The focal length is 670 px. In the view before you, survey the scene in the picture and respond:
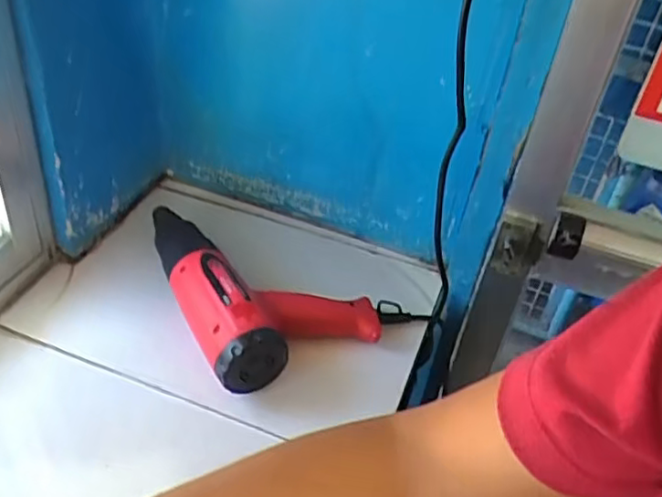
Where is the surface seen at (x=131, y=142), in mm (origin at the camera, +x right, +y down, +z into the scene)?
(-245, -131, 817)

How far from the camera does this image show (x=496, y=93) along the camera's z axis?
0.63 meters

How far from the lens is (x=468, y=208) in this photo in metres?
0.72

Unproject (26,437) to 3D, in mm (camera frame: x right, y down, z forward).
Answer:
(-278, 172, 606)

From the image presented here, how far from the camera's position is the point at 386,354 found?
0.70 m

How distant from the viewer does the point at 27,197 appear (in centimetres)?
70.5

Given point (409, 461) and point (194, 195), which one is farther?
point (194, 195)

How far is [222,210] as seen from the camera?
0.88 metres

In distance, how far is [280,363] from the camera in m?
0.63

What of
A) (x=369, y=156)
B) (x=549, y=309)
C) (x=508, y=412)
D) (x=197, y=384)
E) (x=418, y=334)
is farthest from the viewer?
(x=549, y=309)

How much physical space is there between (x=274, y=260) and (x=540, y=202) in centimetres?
35.2

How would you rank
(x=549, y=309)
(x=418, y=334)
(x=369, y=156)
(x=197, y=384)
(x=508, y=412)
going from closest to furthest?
(x=508, y=412)
(x=197, y=384)
(x=418, y=334)
(x=369, y=156)
(x=549, y=309)

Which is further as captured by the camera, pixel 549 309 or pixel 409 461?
pixel 549 309

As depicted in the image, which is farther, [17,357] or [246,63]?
[246,63]

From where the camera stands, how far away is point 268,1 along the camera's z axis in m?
0.66

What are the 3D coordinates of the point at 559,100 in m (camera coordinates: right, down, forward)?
(0.202, -0.131, 0.591)

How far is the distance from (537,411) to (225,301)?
1.394 feet

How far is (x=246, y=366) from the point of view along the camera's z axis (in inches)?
24.20

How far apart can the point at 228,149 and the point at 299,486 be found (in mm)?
621

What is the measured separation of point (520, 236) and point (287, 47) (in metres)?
0.30

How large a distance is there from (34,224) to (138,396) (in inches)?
9.20

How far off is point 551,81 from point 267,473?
445 mm

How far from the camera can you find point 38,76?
0.64 m
